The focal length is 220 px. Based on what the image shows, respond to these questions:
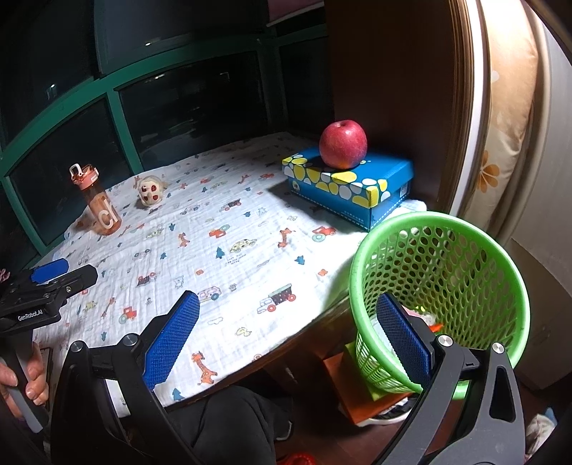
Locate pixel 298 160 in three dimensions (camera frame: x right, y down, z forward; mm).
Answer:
(21, -144, 433)

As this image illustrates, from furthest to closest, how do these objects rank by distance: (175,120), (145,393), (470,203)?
(175,120)
(470,203)
(145,393)

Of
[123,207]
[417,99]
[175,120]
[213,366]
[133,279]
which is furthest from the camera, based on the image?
[175,120]

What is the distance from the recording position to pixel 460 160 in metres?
0.30

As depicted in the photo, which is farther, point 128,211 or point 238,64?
point 238,64

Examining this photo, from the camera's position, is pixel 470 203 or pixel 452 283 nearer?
pixel 452 283

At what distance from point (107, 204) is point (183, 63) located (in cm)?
54.7

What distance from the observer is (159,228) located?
0.47 m

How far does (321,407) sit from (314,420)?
5.1 centimetres

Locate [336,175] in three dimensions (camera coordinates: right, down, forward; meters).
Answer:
(0.080, -0.093, 0.352)

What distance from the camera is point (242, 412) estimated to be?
26.9 centimetres

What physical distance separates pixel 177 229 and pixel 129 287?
0.574ft

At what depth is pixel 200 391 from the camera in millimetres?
191

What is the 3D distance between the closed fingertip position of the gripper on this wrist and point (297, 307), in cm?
15.6

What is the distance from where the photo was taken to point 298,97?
0.75 m

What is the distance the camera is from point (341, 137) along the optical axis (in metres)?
0.32

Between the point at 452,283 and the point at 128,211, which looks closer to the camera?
the point at 452,283

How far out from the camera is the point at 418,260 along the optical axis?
33.8 centimetres

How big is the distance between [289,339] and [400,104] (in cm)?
43.0

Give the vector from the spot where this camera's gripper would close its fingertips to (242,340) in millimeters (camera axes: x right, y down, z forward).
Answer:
(-57, 99, 115)

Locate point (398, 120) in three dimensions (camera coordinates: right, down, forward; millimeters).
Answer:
(213, -213, 346)

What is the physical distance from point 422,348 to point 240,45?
0.97 m

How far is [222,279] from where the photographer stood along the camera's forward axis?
331mm

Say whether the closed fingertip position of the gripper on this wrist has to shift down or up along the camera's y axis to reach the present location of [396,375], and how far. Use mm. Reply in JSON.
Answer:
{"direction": "down", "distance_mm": 88}

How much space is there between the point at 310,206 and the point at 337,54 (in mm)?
361

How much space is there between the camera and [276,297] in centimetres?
29.0

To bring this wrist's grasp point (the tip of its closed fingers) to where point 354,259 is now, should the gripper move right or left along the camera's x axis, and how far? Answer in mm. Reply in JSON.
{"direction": "right", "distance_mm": 76}
